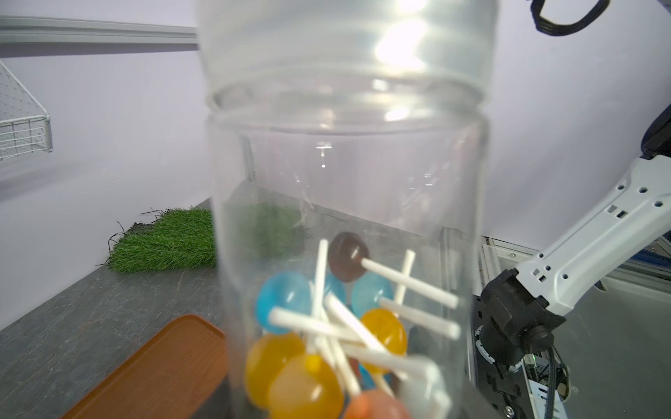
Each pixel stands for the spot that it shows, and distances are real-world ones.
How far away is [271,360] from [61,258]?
24.83 inches

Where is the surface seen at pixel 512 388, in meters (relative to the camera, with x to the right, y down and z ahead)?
(0.254, 0.249, 0.343)

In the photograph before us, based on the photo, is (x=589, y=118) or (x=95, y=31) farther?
(x=589, y=118)

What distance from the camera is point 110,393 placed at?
1.034ft

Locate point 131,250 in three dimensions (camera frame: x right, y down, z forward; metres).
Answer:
(-0.406, 0.081, 0.460)

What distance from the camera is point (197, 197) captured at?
0.701 metres

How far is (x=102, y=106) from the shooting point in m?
0.460

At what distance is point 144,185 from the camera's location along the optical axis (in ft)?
1.836

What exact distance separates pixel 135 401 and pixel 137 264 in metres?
0.240

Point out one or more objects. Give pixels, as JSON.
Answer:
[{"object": "clear plastic jar", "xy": [345, 163]}, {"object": "candies", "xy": [327, 327]}]

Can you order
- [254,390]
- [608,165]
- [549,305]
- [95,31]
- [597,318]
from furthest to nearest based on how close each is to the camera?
1. [608,165]
2. [597,318]
3. [95,31]
4. [549,305]
5. [254,390]

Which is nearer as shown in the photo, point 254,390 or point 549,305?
point 254,390

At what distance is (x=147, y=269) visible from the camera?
0.473m

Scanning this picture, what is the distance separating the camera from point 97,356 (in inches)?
13.92

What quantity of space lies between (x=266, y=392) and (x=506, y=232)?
0.748 meters

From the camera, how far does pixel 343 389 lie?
6.1 cm

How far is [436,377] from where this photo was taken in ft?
0.224

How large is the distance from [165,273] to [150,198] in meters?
0.207
